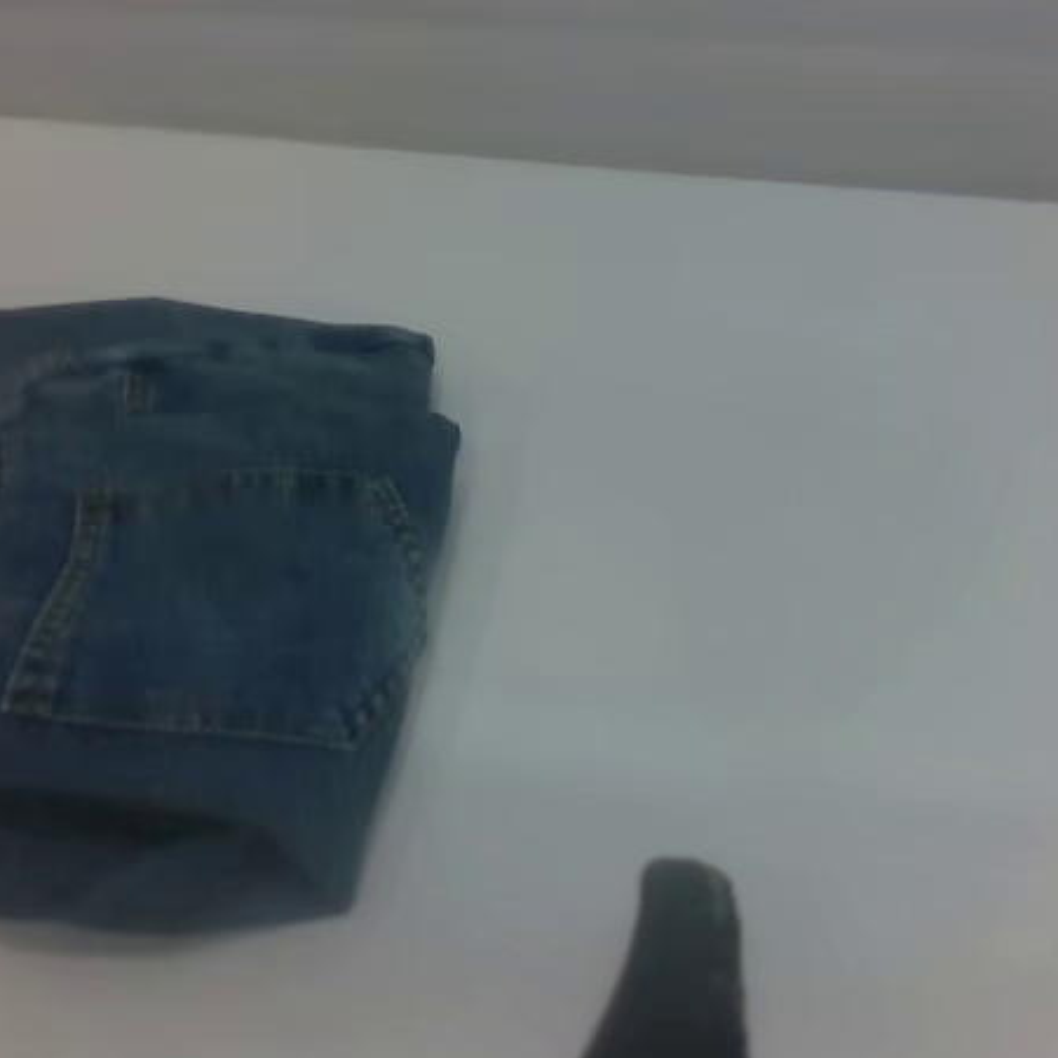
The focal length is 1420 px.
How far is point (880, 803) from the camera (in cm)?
50.6
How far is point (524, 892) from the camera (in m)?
0.482
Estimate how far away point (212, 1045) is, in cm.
44.8
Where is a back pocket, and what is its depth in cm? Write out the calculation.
Location: (245, 604)
Edge pixels: (54, 583), (423, 616)
Span in pixels = sqrt((423 - 54)^2 + (616 - 583)^2) = 370 px
Physical span: about 12.9 cm
Distance = focal length * physical span / span in pixels = 1420 * 12.9 / 370 = 49.5 cm
